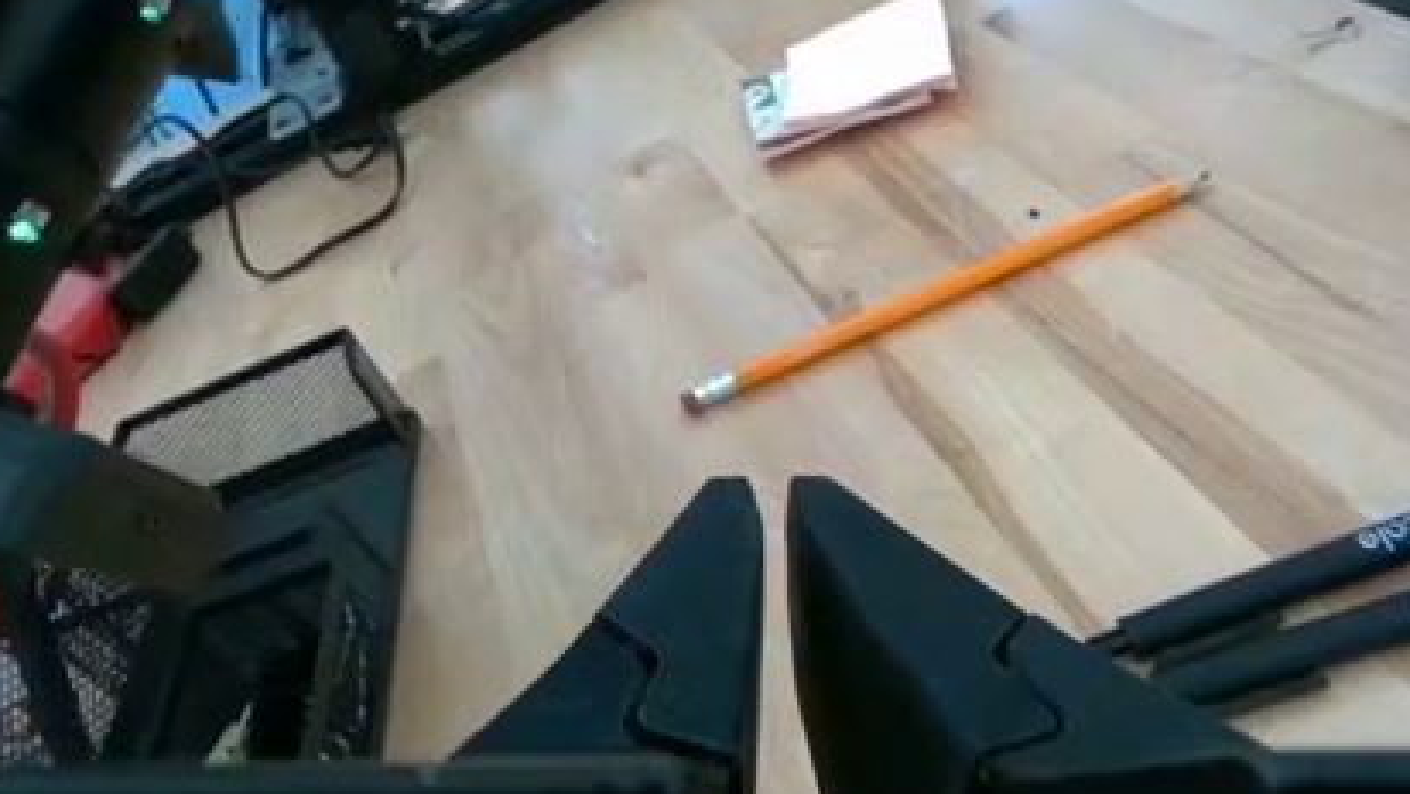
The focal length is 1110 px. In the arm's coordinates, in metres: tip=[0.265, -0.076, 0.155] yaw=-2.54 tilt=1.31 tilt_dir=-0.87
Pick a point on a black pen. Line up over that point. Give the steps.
Black pen: at (1213, 610)
Going straight down, the gripper lands: below the image
Error right in the image ≈ 0.065 m
Error up in the image ≈ 0.086 m
Image right, in the arm's axes = (cos(yaw), sin(yaw)) = (cos(-2.54), sin(-2.54)) = (-0.824, -0.566)
Image up, in the arm's axes = (-sin(yaw), cos(yaw)) = (0.566, -0.824)
Move = error right · image right + error up · image up = 0.065 · (-0.824, -0.566) + 0.086 · (0.566, -0.824) = (-0.005, -0.108) m
Goal = tip + move = (0.265, -0.076) + (-0.005, -0.108) = (0.260, -0.184) m
Distance to move = √((-0.005)² + (-0.108)²) = 0.108 m
Lined up to begin with (within 0.02 m)? 0.108 ≥ 0.02, so no
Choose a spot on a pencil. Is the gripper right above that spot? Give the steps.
Pencil: at (1024, 254)
Going straight down, the gripper lands: below the image
Error right in the image ≈ 0.062 m
Error up in the image ≈ 0.232 m
Image right, in the arm's axes = (cos(yaw), sin(yaw)) = (cos(-2.54), sin(-2.54)) = (-0.824, -0.566)
Image up, in the arm's axes = (-sin(yaw), cos(yaw)) = (0.566, -0.824)
Move = error right · image right + error up · image up = 0.062 · (-0.824, -0.566) + 0.232 · (0.566, -0.824) = (0.080, -0.226) m
Goal = tip + move = (0.265, -0.076) + (0.080, -0.226) = (0.345, -0.302) m
Distance to move = √(0.080² + (-0.226)²) = 0.240 m
Lined up (within 0.02 m)? 0.240 ≥ 0.02, so no
